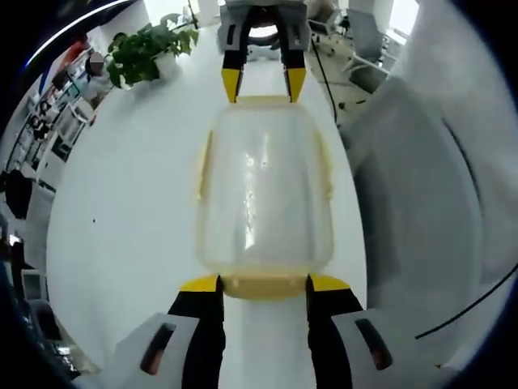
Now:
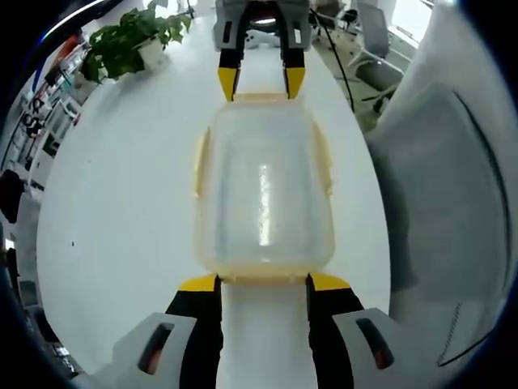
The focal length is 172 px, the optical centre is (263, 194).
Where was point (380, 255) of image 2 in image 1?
[349, 216]
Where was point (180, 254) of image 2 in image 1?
[192, 213]
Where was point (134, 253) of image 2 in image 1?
[153, 217]
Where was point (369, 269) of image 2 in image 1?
[339, 226]
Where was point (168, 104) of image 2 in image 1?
[182, 107]
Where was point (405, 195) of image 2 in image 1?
[370, 170]
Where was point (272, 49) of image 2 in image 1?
[268, 61]
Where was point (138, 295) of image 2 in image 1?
[152, 251]
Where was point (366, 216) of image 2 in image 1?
[334, 185]
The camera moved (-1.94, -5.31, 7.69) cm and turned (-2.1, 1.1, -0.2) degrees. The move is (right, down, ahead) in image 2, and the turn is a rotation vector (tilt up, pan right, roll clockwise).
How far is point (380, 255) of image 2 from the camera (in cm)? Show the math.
Match in image 1: (349, 216)
Lens distortion: too large to triangulate
Depth by eye: about 17.5 cm
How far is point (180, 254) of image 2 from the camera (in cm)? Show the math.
Match in image 1: (192, 213)
Lens distortion: too large to triangulate
Depth by eye: about 18.5 cm
